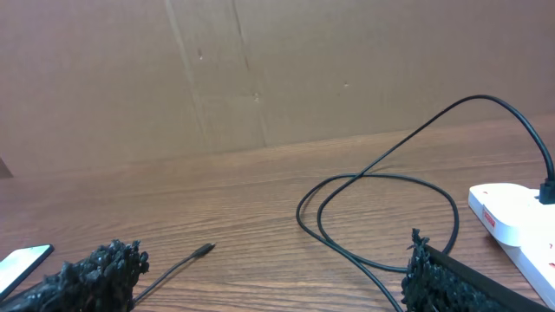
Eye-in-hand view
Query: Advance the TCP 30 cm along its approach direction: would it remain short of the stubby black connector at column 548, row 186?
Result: no
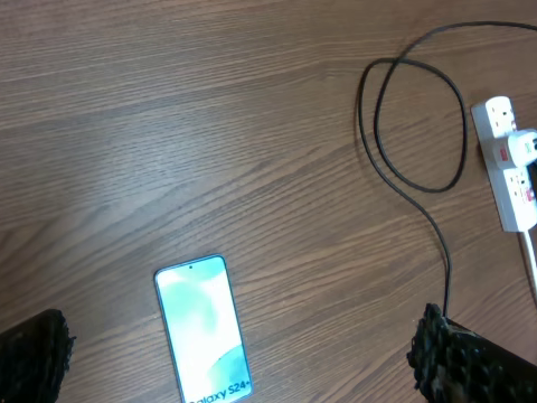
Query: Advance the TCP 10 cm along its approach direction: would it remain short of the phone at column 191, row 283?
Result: yes
